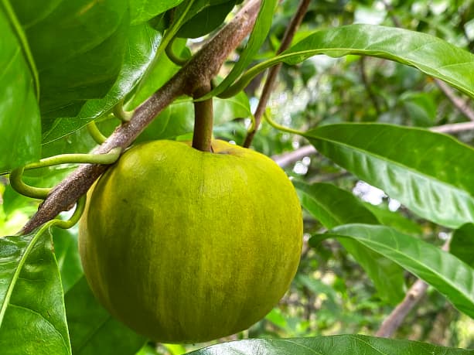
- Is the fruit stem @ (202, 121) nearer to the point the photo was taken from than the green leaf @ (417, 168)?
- Yes.
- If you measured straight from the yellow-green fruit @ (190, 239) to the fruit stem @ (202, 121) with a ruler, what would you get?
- ~65 millimetres.
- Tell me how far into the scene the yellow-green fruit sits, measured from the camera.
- ~312 millimetres.
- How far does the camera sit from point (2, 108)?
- ~251 millimetres.
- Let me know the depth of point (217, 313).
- ~324 millimetres.
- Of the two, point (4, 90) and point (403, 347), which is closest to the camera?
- Point (4, 90).
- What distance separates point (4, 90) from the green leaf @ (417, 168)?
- ~288 millimetres.
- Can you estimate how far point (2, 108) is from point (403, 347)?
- ~174 millimetres.
